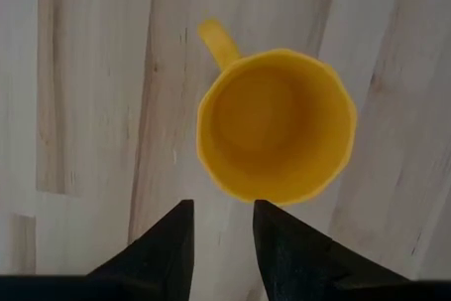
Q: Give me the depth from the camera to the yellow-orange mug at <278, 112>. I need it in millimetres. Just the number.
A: 265
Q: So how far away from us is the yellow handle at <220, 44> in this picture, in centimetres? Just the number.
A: 18
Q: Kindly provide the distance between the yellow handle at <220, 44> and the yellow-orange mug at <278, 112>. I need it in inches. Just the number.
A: 4
